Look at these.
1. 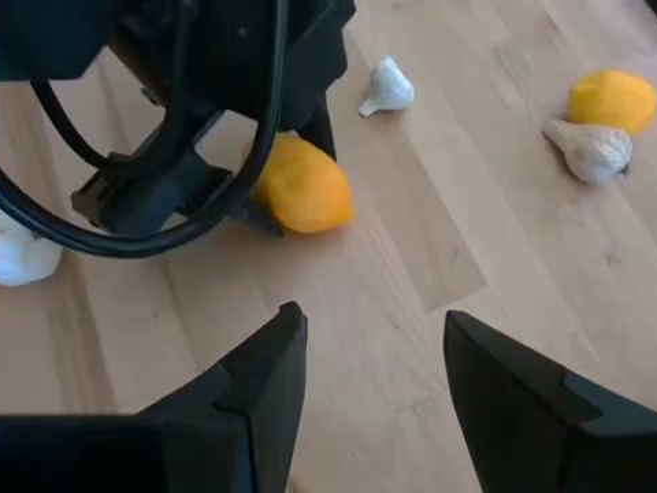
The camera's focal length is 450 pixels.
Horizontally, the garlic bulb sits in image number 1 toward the right.
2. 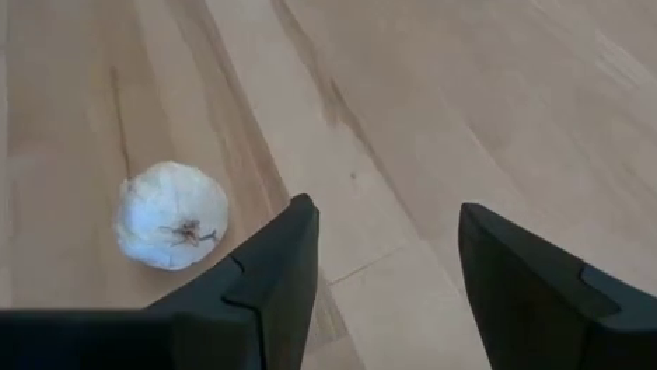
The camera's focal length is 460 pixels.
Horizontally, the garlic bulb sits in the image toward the left.
